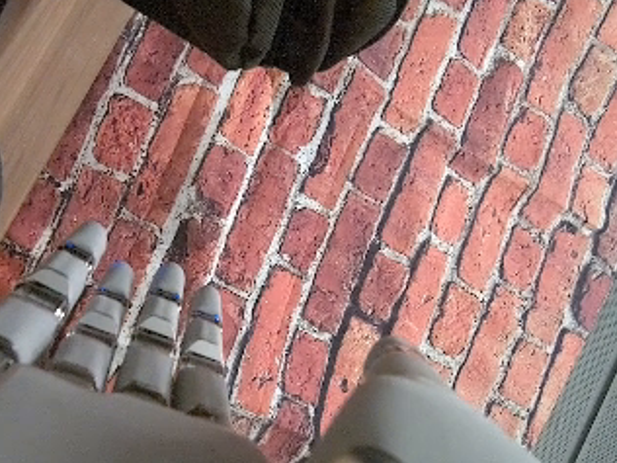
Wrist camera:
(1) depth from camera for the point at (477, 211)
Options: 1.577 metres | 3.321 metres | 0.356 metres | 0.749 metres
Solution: 0.749 metres
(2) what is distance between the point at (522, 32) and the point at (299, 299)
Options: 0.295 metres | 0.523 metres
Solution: 0.523 metres
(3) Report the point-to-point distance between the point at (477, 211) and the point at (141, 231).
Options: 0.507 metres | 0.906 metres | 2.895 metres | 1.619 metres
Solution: 0.507 metres
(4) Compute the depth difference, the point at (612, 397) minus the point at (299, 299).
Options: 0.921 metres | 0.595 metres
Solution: 0.921 metres
